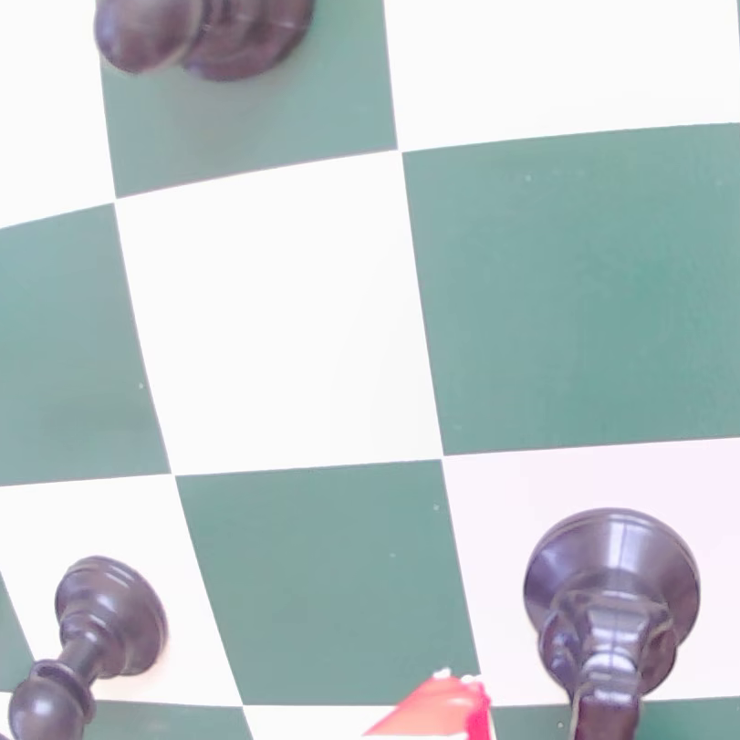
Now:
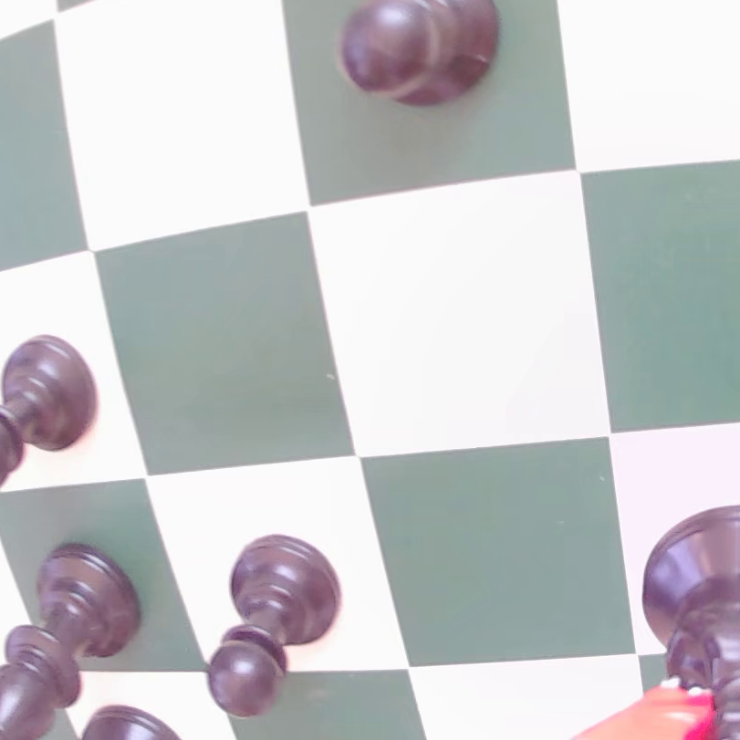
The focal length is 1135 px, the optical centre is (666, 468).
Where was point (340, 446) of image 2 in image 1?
[155, 463]
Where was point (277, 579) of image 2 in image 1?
[95, 607]
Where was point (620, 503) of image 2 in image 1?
[457, 534]
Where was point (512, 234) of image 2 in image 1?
[321, 222]
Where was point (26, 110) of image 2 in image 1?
out of view
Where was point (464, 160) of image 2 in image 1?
[267, 136]
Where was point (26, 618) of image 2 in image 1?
out of view
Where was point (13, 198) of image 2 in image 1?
out of view
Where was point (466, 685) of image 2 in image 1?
[309, 729]
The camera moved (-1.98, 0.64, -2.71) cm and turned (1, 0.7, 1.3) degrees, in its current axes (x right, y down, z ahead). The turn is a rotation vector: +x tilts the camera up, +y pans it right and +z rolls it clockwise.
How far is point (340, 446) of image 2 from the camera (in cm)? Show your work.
Match in image 1: (155, 463)
Lens distortion: too large to triangulate
Estimated depth ≈ 15.7 cm
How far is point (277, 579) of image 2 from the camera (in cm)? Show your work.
Match in image 1: (95, 607)
Lens distortion: too large to triangulate
Estimated depth ≈ 15.9 cm
